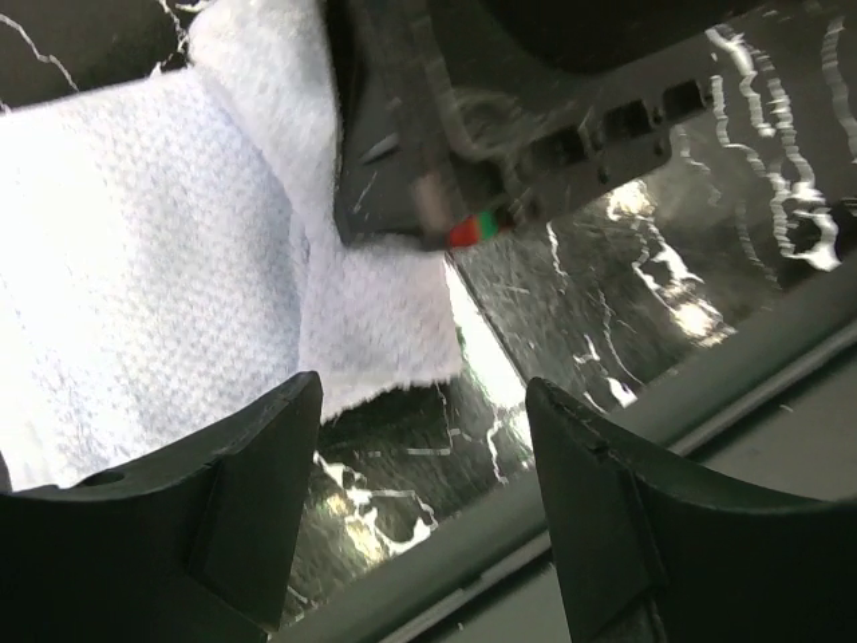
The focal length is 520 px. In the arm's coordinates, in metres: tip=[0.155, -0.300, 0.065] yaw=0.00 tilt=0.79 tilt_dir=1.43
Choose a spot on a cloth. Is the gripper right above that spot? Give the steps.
Cloth: at (180, 273)
Where the gripper would land: (411, 374)
Offset right in the image ≈ -0.078 m
Offset up in the image ≈ 0.033 m
Image right, in the arm's axes = (cos(yaw), sin(yaw)) = (cos(0.00), sin(0.00)) = (1.000, 0.000)
Image up, in the arm's axes = (-sin(yaw), cos(yaw)) = (0.000, 1.000)
Move = offset right × image right + offset up × image up = -0.078 × (1.000, 0.000) + 0.033 × (0.000, 1.000) = (-0.078, 0.033) m
Target = tip + move = (0.155, -0.300) + (-0.078, 0.033) = (0.077, -0.267) m
Distance to move = √((-0.078)² + 0.033²) = 0.085 m
Lined up (within 0.02 m)? 0.085 ≥ 0.02, so no
